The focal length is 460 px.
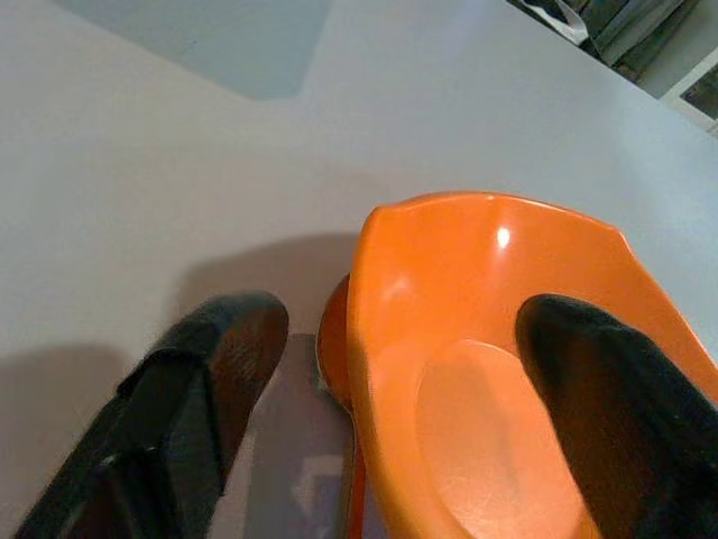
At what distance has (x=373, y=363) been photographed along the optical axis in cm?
12.6

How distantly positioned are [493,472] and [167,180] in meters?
0.176

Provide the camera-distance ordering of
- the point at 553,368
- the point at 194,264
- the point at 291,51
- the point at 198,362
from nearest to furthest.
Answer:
the point at 198,362
the point at 553,368
the point at 194,264
the point at 291,51

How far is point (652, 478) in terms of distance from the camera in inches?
2.47

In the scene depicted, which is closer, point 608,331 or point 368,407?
point 608,331

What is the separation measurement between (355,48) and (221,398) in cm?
30.4

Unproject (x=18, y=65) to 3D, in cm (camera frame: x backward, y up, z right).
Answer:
(-18.2, 8.1, -13.8)

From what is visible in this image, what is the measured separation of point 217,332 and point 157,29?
226 mm

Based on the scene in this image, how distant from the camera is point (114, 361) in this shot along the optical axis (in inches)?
5.68

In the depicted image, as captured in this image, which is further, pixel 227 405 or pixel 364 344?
pixel 364 344

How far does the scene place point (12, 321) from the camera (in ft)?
0.446

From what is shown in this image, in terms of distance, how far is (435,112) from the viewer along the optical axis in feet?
1.074

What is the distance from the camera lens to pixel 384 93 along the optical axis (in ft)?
1.009

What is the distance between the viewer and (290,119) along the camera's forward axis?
0.247 meters

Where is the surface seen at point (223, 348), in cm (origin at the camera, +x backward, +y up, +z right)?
(-7.3, -1.3, -2.2)

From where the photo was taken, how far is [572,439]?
8.5 cm

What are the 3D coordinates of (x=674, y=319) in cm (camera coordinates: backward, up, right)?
(-20.3, -2.3, 13.9)

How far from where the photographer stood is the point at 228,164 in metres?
0.210

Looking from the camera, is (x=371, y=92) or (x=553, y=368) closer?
(x=553, y=368)

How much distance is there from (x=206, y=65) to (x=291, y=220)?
0.102 m

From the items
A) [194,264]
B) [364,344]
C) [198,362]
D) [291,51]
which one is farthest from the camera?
[291,51]

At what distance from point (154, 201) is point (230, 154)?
4.7cm

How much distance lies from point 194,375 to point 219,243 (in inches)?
5.01
